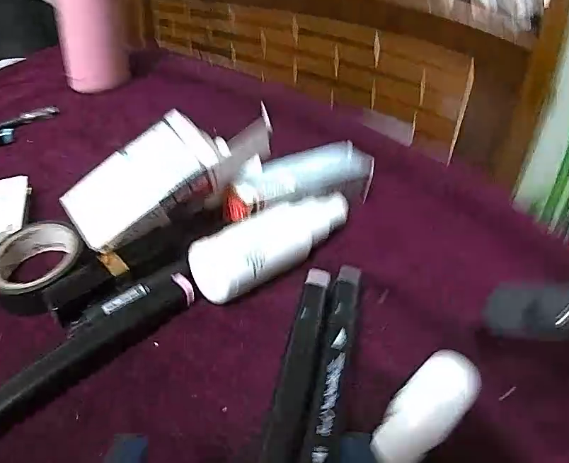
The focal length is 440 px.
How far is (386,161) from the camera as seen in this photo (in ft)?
1.096

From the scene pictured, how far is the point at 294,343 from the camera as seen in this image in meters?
0.178

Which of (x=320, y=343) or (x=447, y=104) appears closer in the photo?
(x=320, y=343)

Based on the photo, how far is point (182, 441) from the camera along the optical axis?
15.1 cm

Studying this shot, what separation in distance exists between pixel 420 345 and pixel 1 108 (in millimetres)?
479

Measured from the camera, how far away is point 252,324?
0.658ft

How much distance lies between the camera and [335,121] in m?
0.375

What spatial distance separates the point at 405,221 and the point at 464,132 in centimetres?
67.2

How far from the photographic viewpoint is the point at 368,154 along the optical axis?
33.9 cm

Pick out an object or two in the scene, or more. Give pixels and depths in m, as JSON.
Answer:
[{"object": "white carton", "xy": [140, 182], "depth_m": 0.202}, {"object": "maroon cloth worktop", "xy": [487, 253], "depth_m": 0.263}, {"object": "small white bottle", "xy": [427, 415], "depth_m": 0.155}, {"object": "white spray bottle", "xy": [267, 249], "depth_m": 0.205}]

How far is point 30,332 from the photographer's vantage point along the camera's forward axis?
0.184 meters

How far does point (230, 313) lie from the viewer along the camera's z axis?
205 millimetres

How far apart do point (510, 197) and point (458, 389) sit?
214mm

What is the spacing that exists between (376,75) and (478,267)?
2.381ft

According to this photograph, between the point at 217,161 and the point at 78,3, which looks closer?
the point at 217,161

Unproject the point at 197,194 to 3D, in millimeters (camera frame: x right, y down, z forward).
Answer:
(-44, -20, 219)

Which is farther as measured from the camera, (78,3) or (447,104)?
(447,104)

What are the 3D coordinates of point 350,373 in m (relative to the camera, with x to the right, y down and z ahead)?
(0.028, 0.057, 0.169)
